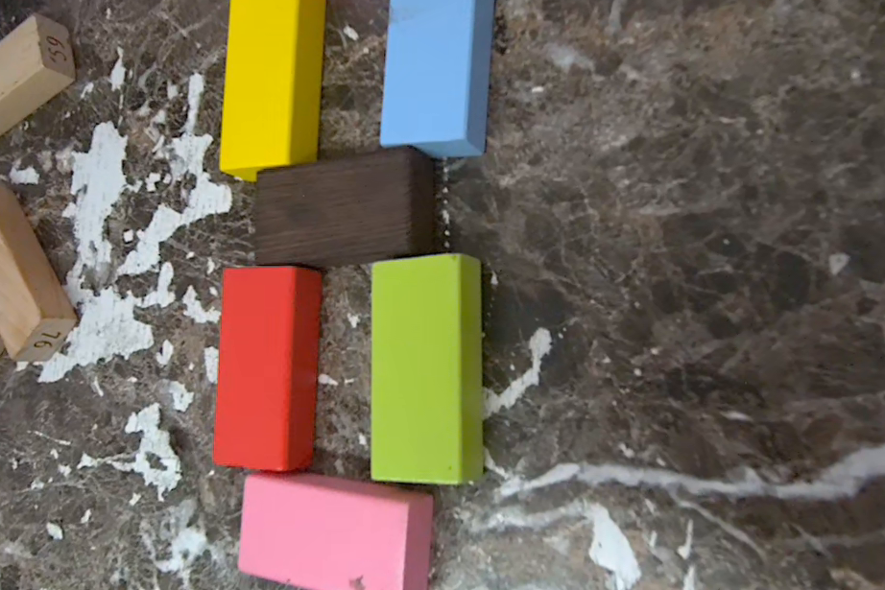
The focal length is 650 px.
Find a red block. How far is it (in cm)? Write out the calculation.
Location: (263, 373)
Endpoints: (218, 365), (317, 371)
Size in pixels = √((317 - 218)² + (371 - 365)²) = 99 px
Actual size ≈ 3.3 cm
Depth = focal length · actual size / size in pixels = 650 · 3.3 / 99 = 21.7 cm
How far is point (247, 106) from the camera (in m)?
0.22
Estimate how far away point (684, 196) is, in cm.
17.2
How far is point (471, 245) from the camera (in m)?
0.20
